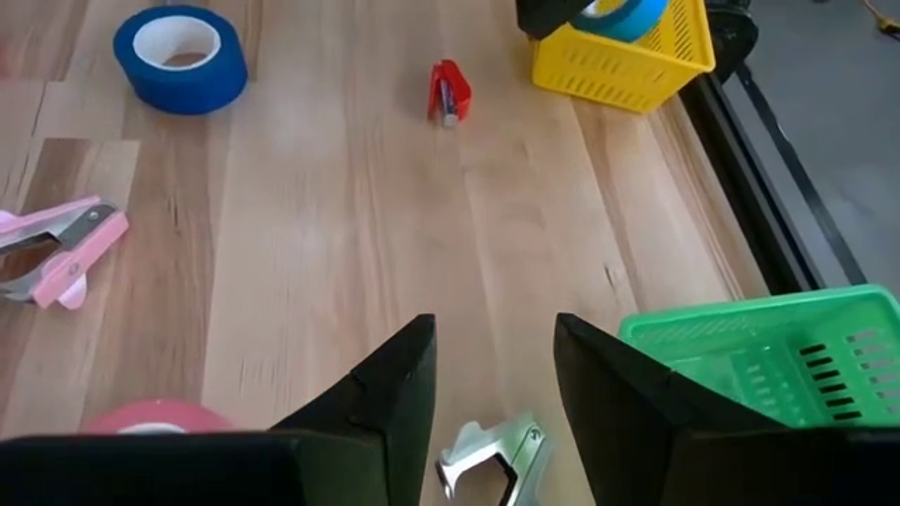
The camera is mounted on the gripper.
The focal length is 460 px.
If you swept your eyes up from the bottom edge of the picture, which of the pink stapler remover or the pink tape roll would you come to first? the pink tape roll
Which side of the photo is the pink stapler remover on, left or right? left
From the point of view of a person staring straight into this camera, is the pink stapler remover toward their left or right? right
